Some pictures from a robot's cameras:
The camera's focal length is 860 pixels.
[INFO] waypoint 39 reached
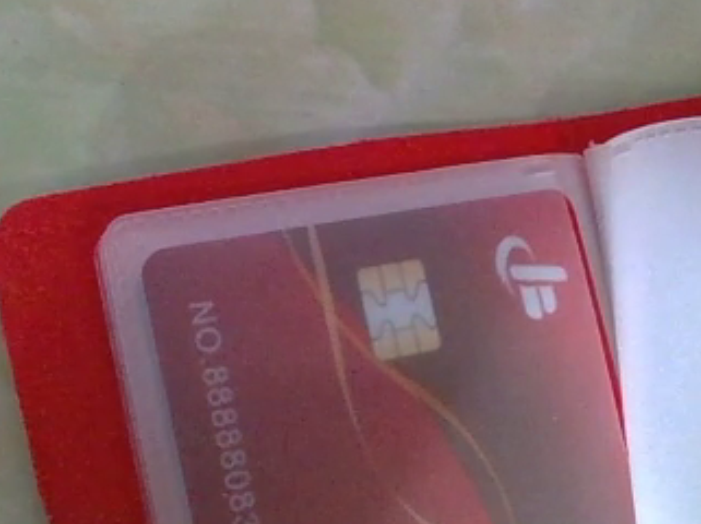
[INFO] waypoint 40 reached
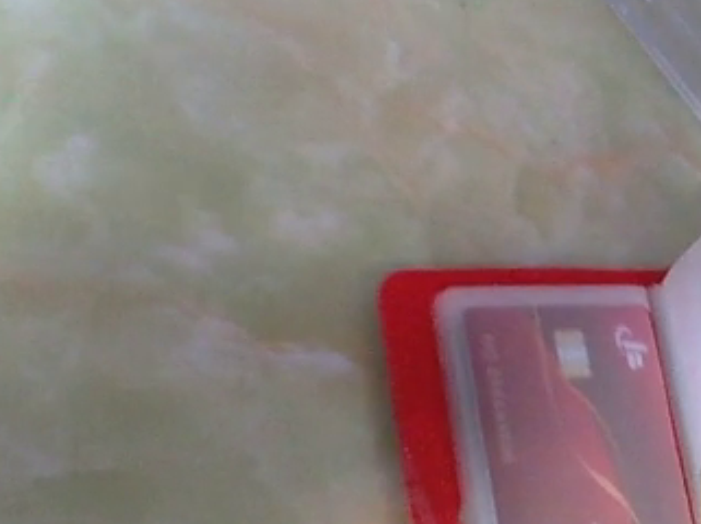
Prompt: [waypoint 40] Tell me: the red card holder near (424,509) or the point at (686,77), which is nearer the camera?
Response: the red card holder near (424,509)

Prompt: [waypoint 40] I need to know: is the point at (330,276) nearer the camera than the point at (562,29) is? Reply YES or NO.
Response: YES

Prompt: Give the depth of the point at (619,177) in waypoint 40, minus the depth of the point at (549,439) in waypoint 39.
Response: 5.0 inches

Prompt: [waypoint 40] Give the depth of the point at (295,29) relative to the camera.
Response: 8.2 inches

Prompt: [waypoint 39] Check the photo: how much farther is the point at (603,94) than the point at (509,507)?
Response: 1.1 inches

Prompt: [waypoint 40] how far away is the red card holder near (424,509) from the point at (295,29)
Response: 4.5 inches

